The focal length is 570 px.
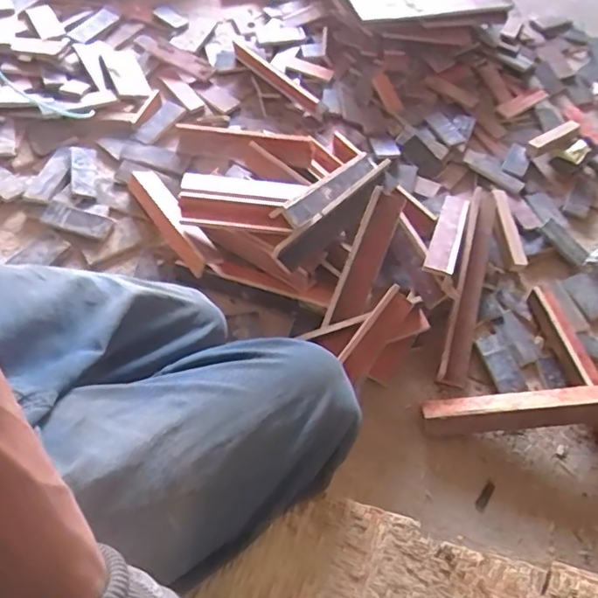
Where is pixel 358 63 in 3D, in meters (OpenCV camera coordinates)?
(0.173, -0.692, 1.683)

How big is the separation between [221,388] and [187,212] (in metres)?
0.915

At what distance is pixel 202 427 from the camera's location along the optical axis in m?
0.421

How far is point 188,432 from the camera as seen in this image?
41.4 cm

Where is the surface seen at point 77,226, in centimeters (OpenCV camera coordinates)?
(-54.4, -17.7, 140.7)

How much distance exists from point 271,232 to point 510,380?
0.603 metres

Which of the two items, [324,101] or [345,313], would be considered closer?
[345,313]

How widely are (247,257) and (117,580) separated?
1075 millimetres

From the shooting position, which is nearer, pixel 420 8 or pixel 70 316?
pixel 70 316

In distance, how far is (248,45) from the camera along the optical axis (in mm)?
1752

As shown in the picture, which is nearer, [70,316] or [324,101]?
[70,316]

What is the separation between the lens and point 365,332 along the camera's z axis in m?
1.214

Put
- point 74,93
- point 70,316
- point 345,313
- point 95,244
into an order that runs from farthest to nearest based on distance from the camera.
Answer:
point 74,93
point 95,244
point 345,313
point 70,316

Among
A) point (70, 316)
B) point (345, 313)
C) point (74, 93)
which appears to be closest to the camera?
point (70, 316)

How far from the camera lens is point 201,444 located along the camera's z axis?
0.414m

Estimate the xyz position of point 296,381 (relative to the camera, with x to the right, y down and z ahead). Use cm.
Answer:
(-0.2, 6.8, 46.9)

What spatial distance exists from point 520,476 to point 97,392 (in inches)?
37.89

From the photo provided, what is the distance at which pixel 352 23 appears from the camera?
1.710m

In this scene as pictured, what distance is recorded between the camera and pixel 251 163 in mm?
1471

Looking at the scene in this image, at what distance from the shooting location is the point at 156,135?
1.579 m

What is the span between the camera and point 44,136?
1575mm

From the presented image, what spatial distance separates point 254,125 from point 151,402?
1.333 meters

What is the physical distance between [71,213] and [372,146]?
79.2 centimetres
